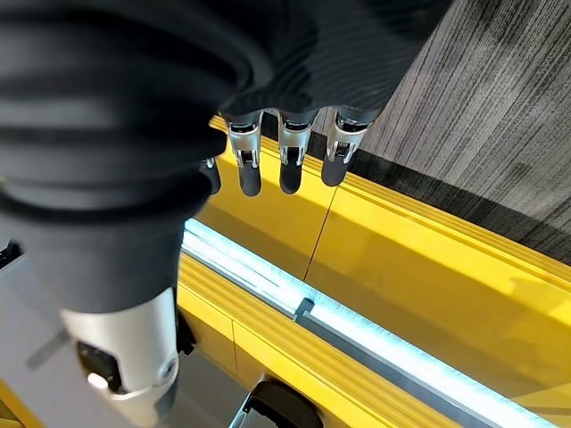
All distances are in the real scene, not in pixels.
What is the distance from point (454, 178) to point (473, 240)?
19.5 cm

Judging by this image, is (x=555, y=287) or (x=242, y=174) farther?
(x=555, y=287)

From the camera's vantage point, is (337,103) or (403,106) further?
(403,106)

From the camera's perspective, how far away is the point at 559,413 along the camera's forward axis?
25.08 inches

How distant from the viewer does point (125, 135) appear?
0.05 metres

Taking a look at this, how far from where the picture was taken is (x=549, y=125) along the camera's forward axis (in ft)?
1.68

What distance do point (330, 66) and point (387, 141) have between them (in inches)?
26.79

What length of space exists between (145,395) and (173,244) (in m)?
0.04

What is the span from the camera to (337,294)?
0.79 metres

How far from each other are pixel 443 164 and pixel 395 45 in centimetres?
68.5

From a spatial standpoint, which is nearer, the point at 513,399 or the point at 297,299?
the point at 513,399

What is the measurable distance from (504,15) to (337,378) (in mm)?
631

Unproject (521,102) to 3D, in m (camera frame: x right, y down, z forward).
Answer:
(0.458, -0.234, 0.515)

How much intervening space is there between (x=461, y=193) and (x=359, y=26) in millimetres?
733

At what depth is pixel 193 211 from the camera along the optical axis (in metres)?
0.06

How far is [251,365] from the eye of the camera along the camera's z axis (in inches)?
17.36

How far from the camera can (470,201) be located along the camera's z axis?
2.173ft

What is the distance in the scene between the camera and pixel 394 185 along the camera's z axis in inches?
28.86

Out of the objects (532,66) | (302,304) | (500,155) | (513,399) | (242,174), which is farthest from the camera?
(302,304)

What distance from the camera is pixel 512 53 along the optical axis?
1.586ft

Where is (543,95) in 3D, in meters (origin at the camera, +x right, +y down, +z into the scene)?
(0.480, -0.237, 0.493)

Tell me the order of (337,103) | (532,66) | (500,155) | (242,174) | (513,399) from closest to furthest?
(337,103), (242,174), (532,66), (500,155), (513,399)

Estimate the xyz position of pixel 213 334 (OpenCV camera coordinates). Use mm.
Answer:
(-93, 168, 448)
